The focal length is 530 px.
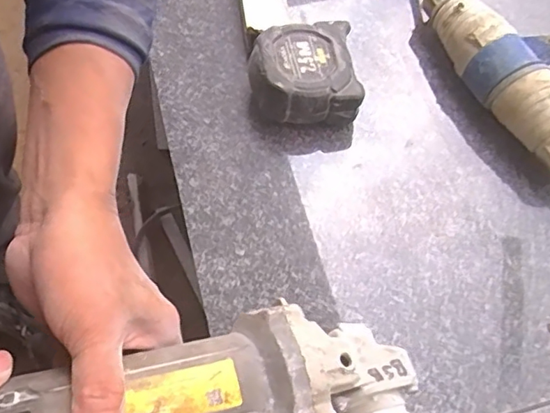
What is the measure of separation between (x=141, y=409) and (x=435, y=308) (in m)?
0.205

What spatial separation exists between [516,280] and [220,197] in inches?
8.33

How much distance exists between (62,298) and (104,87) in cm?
12.9

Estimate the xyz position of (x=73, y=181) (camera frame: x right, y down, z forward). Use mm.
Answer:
(-104, -13, 263)

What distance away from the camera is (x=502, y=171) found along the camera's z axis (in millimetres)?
440

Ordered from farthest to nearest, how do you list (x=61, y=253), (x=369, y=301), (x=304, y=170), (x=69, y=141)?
(x=304, y=170) → (x=369, y=301) → (x=69, y=141) → (x=61, y=253)

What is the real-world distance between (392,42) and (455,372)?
279mm

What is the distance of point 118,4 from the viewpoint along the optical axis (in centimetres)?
31.3

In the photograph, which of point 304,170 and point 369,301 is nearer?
point 369,301

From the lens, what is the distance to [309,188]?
39.8 centimetres

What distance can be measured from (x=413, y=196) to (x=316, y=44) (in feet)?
0.450

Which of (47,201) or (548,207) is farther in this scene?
(548,207)

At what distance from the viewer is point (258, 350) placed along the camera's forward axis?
0.895 feet

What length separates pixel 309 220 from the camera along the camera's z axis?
0.386m

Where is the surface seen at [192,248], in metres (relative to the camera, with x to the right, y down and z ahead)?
(-0.059, 0.029, 0.373)

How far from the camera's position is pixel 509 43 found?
0.430 m

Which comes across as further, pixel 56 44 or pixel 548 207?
pixel 548 207

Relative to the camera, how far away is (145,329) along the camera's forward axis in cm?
27.4

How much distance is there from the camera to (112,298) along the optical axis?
0.821 ft

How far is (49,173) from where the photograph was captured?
10.62 inches

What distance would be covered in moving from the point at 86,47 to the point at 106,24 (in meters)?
0.020

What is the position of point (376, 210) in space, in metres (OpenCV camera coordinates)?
(0.073, 0.002, 0.394)

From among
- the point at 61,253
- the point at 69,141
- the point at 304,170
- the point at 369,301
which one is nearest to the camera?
the point at 61,253
